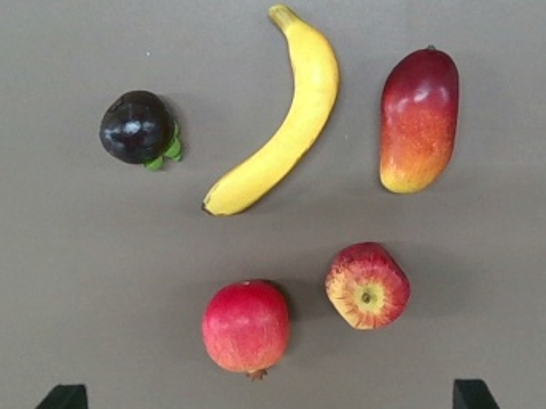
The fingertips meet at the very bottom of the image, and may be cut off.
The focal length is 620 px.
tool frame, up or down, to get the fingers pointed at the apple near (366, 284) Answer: down
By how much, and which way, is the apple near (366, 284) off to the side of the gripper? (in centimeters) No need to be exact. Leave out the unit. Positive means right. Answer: 5
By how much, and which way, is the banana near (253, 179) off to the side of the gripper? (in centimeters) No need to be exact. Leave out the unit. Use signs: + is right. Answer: -4
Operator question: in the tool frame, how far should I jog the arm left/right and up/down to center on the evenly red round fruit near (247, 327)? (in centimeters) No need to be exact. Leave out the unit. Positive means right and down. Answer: [-5, 11]
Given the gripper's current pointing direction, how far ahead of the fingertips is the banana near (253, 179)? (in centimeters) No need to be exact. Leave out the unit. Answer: 36
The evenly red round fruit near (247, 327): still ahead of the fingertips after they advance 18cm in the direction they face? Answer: yes
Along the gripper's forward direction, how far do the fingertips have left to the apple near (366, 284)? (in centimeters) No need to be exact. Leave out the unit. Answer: 34
